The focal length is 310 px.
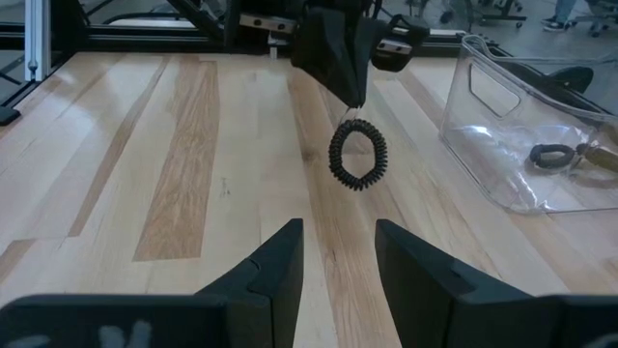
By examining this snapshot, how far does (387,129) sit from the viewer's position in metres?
0.374

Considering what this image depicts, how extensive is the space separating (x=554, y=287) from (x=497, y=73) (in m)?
0.170

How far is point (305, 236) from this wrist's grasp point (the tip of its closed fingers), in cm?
13.9

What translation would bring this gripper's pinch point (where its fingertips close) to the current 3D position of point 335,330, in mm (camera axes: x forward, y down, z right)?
(82, 74, 4)

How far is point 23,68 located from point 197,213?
382 millimetres

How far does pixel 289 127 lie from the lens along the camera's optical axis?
0.362 metres

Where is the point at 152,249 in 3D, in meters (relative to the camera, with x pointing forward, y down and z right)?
(0.225, 0.052, -0.115)

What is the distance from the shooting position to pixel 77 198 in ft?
0.840

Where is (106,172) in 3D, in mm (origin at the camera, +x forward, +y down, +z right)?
(283, -4, -186)

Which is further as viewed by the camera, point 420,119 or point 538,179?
point 420,119

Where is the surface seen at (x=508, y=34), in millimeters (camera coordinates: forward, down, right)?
(3312, -1516, 2084)

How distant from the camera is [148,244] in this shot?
22.8 cm

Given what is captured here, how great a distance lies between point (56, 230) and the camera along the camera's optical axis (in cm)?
23.1

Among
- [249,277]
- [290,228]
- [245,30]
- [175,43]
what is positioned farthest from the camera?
[175,43]

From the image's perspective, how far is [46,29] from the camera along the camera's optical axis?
0.416m

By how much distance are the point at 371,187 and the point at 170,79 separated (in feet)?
1.057

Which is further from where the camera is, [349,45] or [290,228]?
[349,45]

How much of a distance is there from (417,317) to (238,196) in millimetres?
217

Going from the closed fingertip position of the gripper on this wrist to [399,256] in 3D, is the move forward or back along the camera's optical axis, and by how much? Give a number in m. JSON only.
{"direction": "back", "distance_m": 0.025}

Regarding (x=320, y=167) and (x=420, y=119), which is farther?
(x=420, y=119)

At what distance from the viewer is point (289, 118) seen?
37.7 centimetres

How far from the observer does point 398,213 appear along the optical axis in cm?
27.1

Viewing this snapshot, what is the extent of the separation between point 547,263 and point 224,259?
0.802 feet

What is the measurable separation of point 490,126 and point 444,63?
33.1 centimetres

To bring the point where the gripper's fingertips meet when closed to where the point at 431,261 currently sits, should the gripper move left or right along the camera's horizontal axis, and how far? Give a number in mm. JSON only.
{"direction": "right", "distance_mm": 17}

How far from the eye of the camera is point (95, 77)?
423mm

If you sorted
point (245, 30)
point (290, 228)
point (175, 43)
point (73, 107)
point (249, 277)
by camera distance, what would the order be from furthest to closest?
point (175, 43)
point (73, 107)
point (245, 30)
point (290, 228)
point (249, 277)
